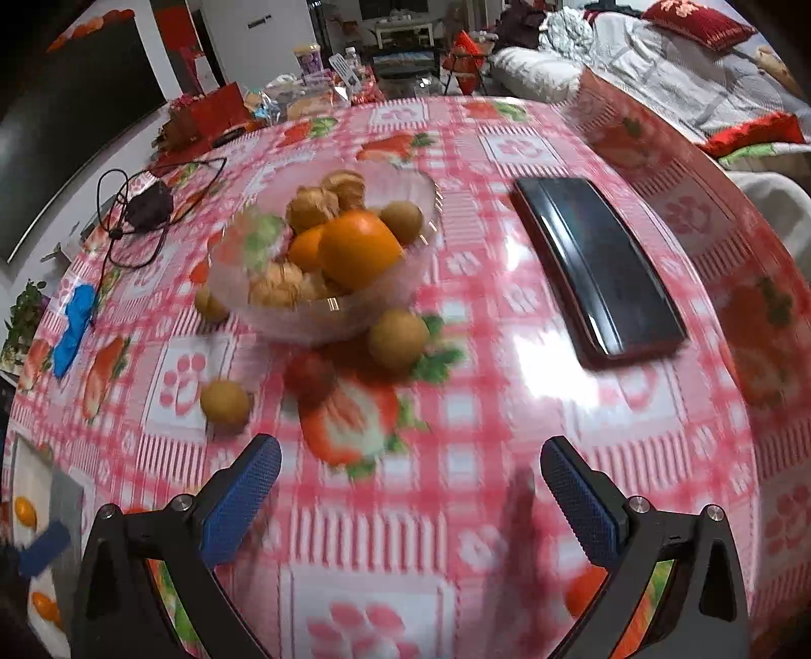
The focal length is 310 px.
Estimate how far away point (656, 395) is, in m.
0.12
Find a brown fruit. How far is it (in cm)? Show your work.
Location: (398, 337)
Opposite edges: (377, 362), (419, 316)
Size in pixels = √((419 - 377)² + (362 - 316)²) = 62 px
Real size ≈ 2.7 cm
Depth = focal length · real size / size in pixels = 310 · 2.7 / 62 = 13.5 cm
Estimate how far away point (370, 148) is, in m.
0.27
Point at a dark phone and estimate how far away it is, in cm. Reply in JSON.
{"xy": [615, 298], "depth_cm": 14.3}
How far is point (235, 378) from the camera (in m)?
0.16
